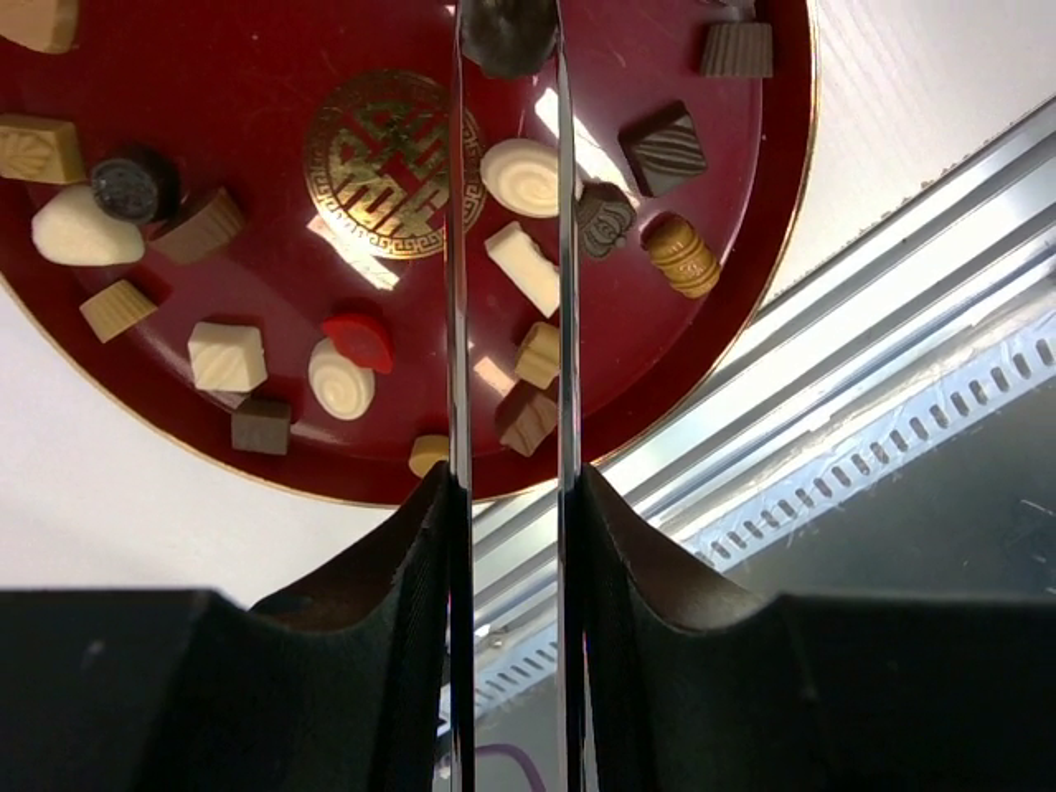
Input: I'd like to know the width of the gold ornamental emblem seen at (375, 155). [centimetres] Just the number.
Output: 5.3
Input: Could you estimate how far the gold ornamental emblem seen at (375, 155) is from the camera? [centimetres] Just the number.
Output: 24.3
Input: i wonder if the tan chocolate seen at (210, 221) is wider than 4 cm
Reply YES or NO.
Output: NO
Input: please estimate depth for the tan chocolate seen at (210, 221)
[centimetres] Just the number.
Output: 23.2
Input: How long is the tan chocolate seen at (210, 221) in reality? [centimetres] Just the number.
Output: 3.2
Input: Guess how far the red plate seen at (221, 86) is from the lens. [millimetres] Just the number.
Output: 228
